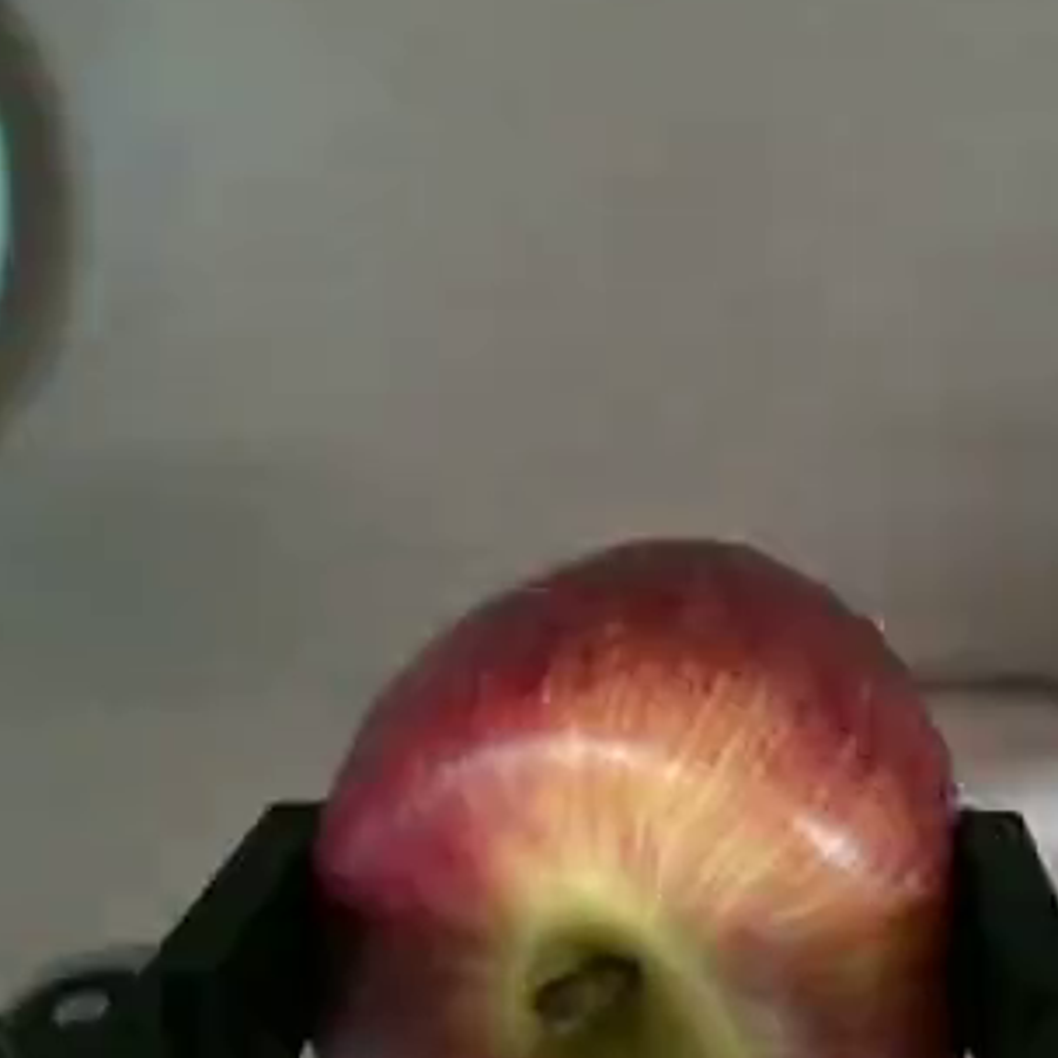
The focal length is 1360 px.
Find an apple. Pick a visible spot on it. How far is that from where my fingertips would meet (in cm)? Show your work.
Where the fingertips would meet: at (651, 850), depth ≈ 15.6 cm
Apple: at (635, 837), depth ≈ 12.6 cm
Forward = object depth − fingertip depth = 12.6 − 15.6 = -3.0 cm
Right of the fingertips ≈ 0.0 cm
Down from the fingertips ≈ -1.1 cm
Distance = √(forward² + right² + down²) = √((-3.0)² + 0.0² + (-1.1)²) = 3.2 cm
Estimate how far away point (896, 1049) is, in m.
0.13
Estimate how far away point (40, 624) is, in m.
0.42
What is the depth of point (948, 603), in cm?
43.1
